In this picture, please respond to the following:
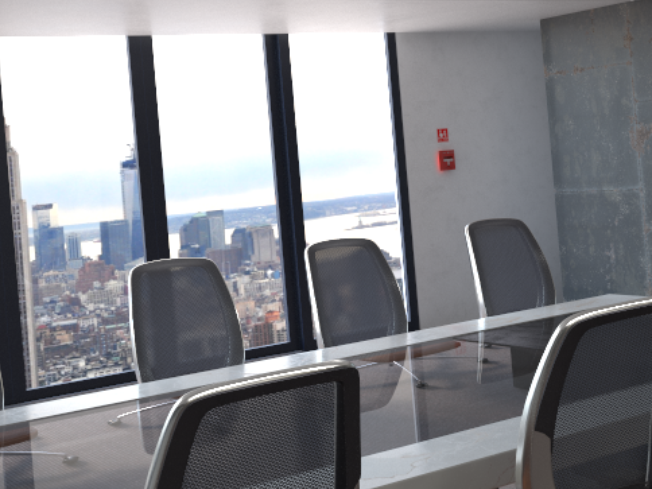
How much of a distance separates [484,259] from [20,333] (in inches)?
150

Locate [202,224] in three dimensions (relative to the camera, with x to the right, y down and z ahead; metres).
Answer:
(-0.93, -0.16, 9.12)

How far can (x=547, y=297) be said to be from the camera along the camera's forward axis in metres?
6.10

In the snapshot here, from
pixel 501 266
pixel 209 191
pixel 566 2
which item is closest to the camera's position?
pixel 501 266

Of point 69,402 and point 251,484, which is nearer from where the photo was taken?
point 251,484

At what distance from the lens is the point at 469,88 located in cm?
1037

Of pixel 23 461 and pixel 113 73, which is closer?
pixel 23 461

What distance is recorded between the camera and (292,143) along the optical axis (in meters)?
9.44

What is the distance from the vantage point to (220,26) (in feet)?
27.5

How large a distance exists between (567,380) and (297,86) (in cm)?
688

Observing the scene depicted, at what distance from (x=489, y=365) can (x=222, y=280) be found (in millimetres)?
1420

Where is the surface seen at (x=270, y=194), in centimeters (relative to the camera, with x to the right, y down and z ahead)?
(-44, -39, 942)

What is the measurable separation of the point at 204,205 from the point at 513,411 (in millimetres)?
5773

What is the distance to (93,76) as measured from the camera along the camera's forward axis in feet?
28.3

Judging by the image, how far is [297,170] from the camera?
9.46 metres

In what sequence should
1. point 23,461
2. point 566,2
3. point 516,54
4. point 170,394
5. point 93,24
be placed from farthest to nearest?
point 516,54 → point 566,2 → point 93,24 → point 170,394 → point 23,461

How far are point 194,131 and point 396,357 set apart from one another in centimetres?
472

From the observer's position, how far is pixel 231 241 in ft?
30.3

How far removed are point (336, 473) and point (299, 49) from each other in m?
7.30

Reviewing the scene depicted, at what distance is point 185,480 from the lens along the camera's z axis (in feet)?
7.52

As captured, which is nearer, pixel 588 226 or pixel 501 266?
pixel 501 266

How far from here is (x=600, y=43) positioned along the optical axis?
9118 mm

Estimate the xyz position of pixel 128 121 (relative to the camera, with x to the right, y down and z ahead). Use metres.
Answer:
(-1.44, -0.90, 8.77)
